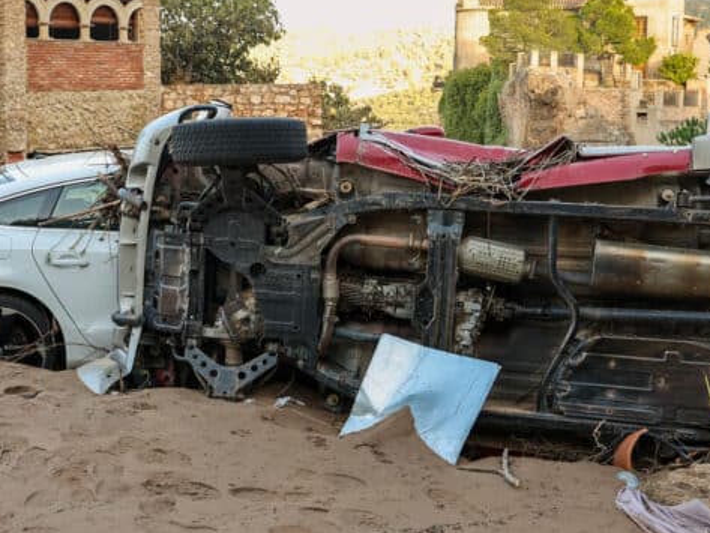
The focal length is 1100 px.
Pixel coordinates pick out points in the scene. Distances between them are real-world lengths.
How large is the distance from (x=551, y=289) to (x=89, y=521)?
2.84m

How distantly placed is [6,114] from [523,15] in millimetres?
42927

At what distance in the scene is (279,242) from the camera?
6770 mm

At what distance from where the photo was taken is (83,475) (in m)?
5.71

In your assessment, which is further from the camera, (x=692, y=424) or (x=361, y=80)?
(x=361, y=80)

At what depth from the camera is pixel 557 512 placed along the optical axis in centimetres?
551

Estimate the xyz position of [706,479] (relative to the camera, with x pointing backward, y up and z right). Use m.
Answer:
(-5.61, -1.04, 1.71)

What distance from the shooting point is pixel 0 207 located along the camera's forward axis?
7572 millimetres

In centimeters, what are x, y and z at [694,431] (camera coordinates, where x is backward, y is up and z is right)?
(-609, -87, 180)

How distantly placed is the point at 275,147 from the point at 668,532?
9.82ft

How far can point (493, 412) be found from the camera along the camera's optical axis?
623 centimetres

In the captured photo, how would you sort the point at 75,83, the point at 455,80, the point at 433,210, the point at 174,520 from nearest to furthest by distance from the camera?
the point at 174,520 → the point at 433,210 → the point at 75,83 → the point at 455,80

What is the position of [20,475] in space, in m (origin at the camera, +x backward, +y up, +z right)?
(-5.73, -1.10, -1.76)

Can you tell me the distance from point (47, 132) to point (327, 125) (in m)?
9.96

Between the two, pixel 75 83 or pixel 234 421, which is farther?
pixel 75 83

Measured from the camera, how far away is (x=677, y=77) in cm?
6453

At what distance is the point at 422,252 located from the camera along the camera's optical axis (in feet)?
21.2

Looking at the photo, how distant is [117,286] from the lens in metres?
7.31

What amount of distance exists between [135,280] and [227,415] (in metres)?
1.17

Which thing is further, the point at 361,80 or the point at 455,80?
the point at 361,80

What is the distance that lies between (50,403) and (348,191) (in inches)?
87.9

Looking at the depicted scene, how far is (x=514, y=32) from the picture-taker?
60335 mm

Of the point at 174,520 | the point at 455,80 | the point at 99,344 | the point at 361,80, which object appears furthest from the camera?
the point at 361,80
